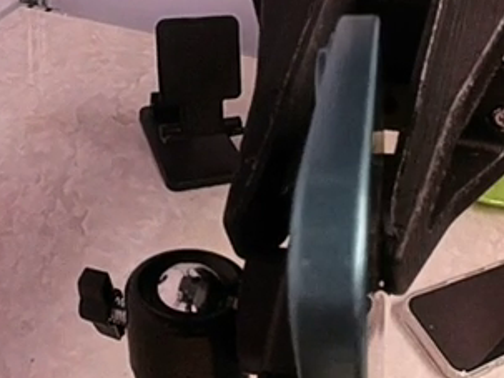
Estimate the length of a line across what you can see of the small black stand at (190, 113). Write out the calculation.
Real span ~ 13.5 cm
Edge pixels: (187, 19), (193, 189)
Apparent span = sqrt((193 - 187)**2 + (189 - 19)**2) = 170 px
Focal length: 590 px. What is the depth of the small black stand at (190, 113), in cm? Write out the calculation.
Depth = focal length * real span / apparent span = 590 * 13.5 / 170 = 46.9 cm
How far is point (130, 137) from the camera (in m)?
0.506
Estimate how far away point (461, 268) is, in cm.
45.5
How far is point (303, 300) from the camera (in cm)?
6.5
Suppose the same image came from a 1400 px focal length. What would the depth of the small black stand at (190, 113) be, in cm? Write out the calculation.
Depth = focal length * real span / apparent span = 1400 * 13.5 / 170 = 111.2 cm
